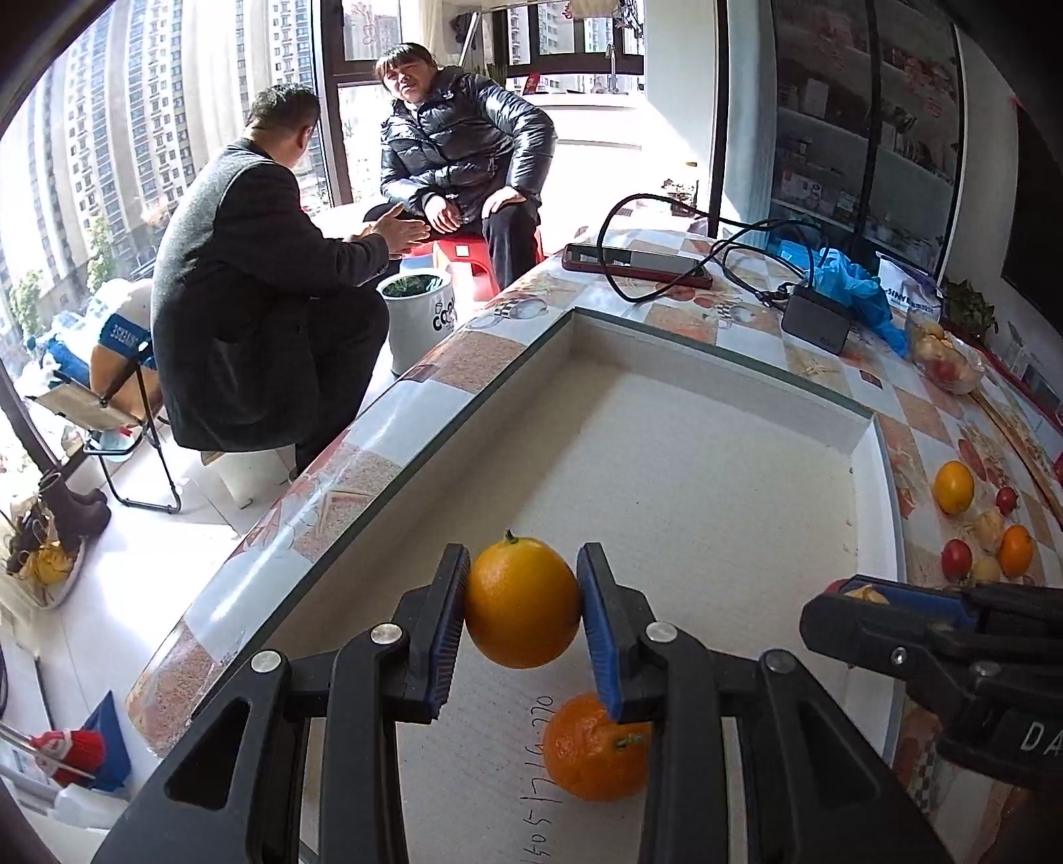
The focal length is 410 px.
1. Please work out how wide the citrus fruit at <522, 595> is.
29 millimeters.
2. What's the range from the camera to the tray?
186 millimeters.
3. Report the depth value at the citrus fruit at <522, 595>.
91 millimeters.
